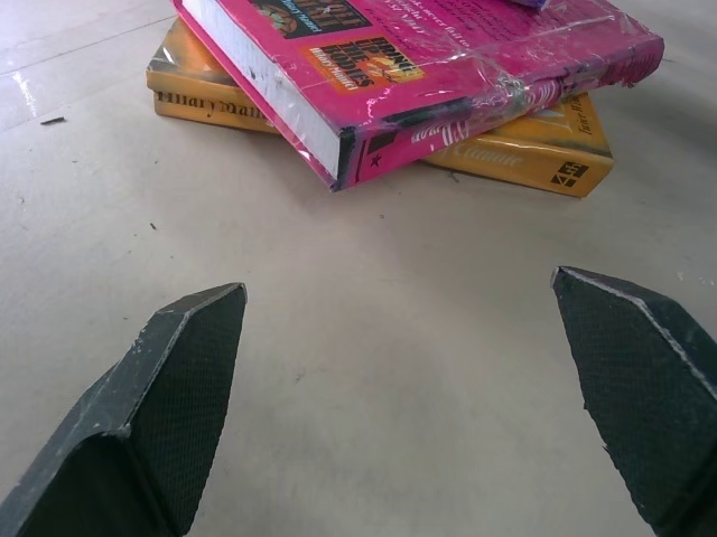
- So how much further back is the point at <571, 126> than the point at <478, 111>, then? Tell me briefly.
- The gap is 0.042 m.
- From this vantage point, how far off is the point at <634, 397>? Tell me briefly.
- The point at <634, 397> sits about 0.072 m away.
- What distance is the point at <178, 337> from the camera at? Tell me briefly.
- Looks like 0.070 m.
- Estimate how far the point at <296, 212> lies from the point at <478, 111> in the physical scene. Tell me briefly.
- About 0.084 m, straight-line.
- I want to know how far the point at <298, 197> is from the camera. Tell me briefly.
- Somewhere near 0.186 m.
